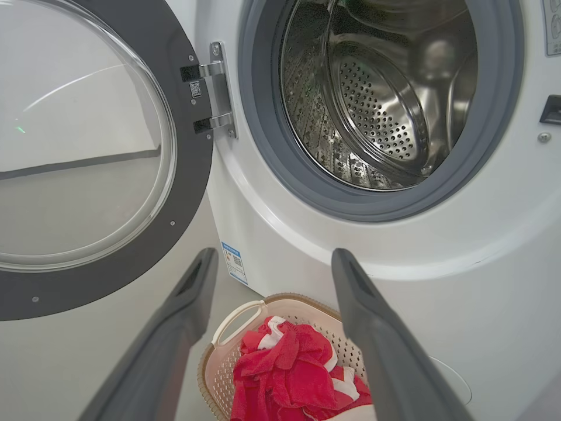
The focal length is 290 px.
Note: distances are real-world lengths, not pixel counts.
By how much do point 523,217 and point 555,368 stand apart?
0.588ft

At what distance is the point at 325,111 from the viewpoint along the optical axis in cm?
67.9

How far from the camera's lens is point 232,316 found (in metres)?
0.468

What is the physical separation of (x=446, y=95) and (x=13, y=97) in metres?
0.675

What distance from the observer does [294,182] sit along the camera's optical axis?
1.531 ft

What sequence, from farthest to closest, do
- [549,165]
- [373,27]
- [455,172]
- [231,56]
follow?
[373,27], [231,56], [455,172], [549,165]

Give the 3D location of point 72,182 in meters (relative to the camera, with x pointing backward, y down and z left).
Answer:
(-0.355, -0.037, 0.275)

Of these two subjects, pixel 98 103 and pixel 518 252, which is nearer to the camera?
pixel 518 252

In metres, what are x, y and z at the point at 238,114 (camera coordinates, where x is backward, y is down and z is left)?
(-0.475, -0.163, 0.072)

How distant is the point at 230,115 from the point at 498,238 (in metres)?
0.408

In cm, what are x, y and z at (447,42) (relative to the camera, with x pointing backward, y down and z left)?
(-50.5, -29.9, -29.6)

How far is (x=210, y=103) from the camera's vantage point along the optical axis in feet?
1.507

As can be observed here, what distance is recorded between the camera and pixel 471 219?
0.316 metres

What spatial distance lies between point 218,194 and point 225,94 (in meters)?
0.207

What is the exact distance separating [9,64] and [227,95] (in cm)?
28.3

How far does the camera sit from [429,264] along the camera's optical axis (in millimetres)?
366

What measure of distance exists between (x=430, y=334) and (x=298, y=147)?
0.351 m

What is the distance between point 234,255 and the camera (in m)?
0.667

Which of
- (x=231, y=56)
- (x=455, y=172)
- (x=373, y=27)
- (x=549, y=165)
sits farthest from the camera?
(x=373, y=27)

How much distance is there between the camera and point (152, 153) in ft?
1.394

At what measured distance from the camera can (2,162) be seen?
29.9cm

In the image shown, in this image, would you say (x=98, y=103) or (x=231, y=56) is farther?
(x=231, y=56)
